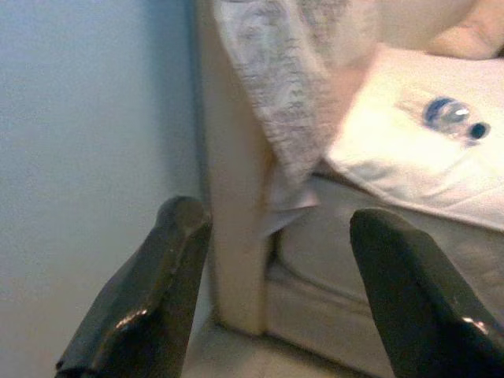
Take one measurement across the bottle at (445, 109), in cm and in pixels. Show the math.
Physical size ≈ 6.8 cm
Opposite edges: (436, 130), (451, 97)
Size in pixels = √((451 - 436)² + (130 - 97)²) = 36 px
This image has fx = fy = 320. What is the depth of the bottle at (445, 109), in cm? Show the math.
Distance = focal length × physical size / size in pixels = 320 × 6.8 / 36 = 60.4 cm
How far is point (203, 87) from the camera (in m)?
0.547
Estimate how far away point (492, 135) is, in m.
0.643
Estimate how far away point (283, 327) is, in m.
0.846
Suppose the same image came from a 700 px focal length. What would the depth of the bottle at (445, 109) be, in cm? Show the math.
Distance = focal length × physical size / size in pixels = 700 × 6.8 / 36 = 132.2 cm
